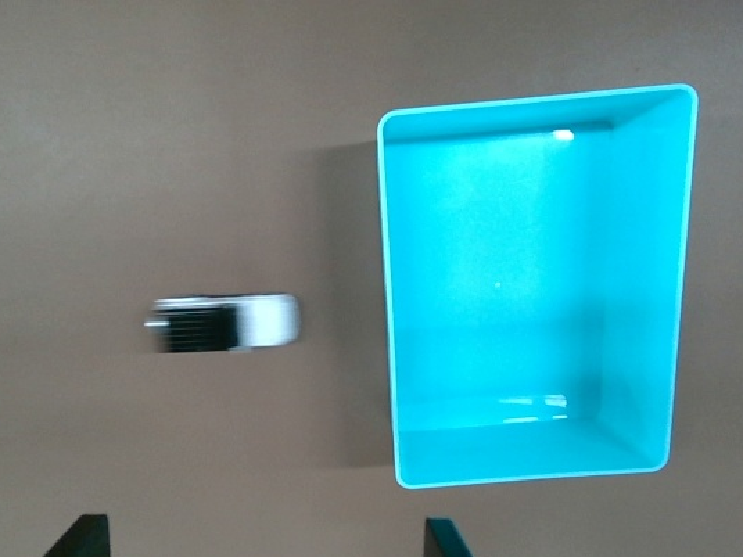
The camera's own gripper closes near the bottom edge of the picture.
(1) Would a move to the left bring the gripper in line with the jeep at x=228, y=323?
A. Yes
B. No
Solution: A. Yes
(2) Work out how far the jeep at x=228, y=323 is from the camera's viewpoint.
A. 992 millimetres
B. 538 millimetres
Solution: B. 538 millimetres
(3) From the camera's perspective on the wrist, up or down to point at the jeep at x=228, y=323?
A. down
B. up
Solution: B. up
